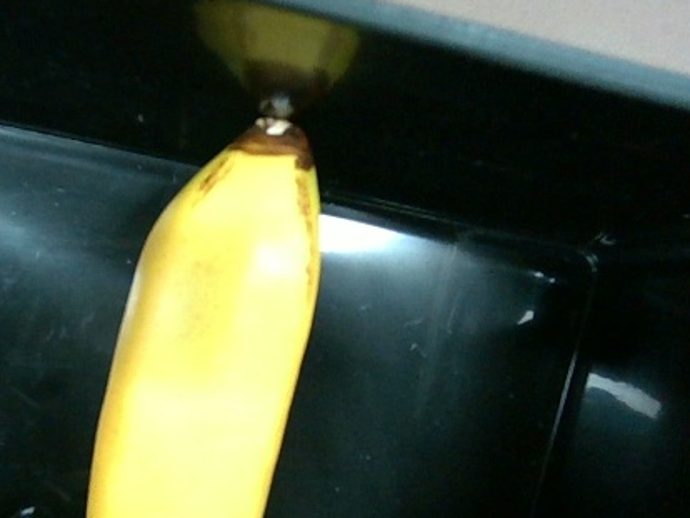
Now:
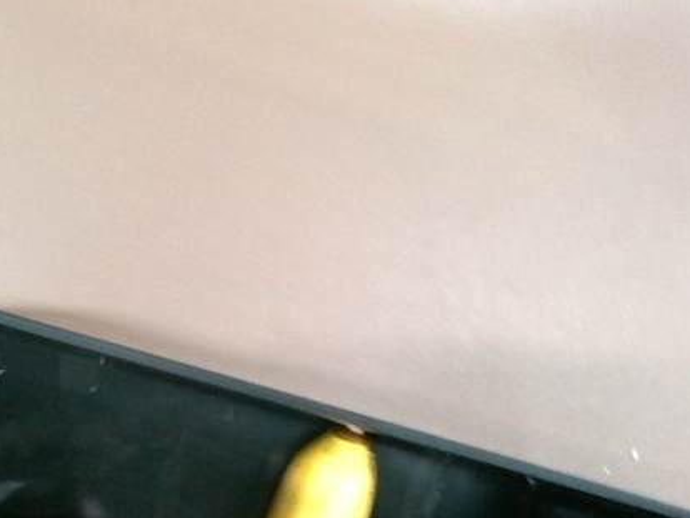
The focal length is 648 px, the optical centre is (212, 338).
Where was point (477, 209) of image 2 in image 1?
out of view
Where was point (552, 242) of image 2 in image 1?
out of view
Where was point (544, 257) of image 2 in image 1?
out of view
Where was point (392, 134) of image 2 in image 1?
out of view
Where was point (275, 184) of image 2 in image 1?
out of view
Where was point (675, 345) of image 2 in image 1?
out of view
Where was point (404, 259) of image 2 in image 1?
out of view
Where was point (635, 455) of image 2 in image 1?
out of view
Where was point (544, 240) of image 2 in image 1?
out of view
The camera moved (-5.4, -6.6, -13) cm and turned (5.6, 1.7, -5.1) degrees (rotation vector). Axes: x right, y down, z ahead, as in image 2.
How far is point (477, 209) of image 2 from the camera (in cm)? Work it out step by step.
Match in image 1: out of view, so can't triangulate
Estimated depth ≈ 31.4 cm
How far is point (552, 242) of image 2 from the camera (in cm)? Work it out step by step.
Match in image 1: out of view, so can't triangulate
Estimated depth ≈ 31.7 cm
